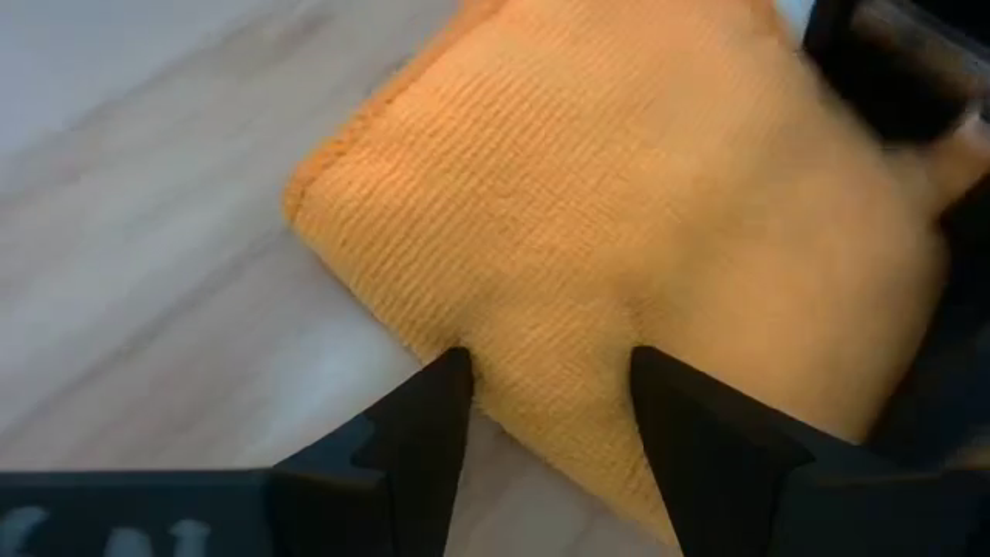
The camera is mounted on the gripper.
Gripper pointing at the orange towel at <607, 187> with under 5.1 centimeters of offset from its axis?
yes
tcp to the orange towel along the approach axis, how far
Looks like 1.7 centimeters.
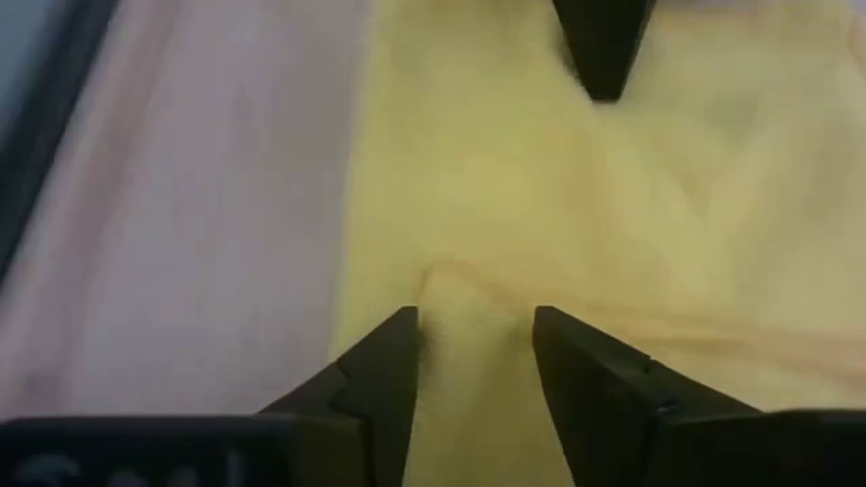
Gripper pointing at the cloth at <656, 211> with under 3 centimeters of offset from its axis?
no
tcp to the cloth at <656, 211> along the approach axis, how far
Looks like 4.0 centimeters.
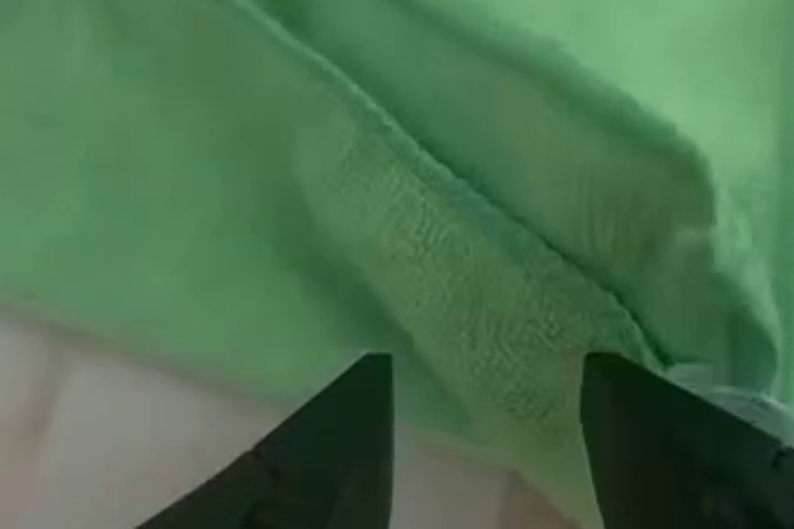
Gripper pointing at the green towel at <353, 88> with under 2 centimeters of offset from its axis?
no
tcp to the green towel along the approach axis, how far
Looks like 5.8 centimeters.
